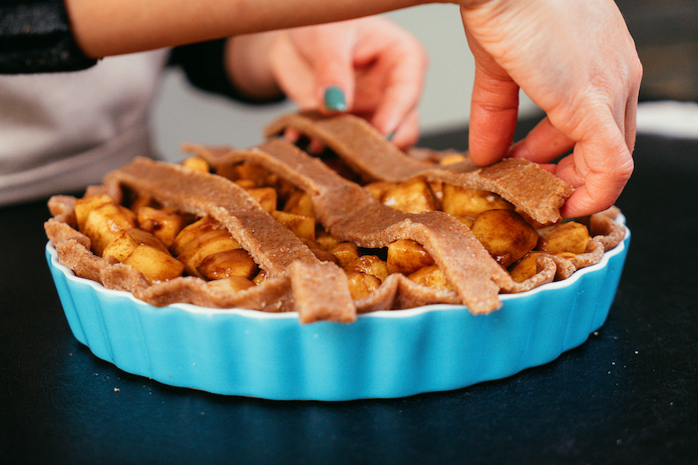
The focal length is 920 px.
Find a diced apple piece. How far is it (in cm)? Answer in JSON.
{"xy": [505, 235], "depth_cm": 42.0}
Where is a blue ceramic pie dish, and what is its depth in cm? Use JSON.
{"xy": [337, 346], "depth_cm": 38.1}
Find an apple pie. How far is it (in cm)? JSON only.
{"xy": [324, 228], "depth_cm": 47.1}
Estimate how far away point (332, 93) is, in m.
0.605
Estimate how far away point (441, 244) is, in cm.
39.2
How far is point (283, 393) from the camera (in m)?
0.396
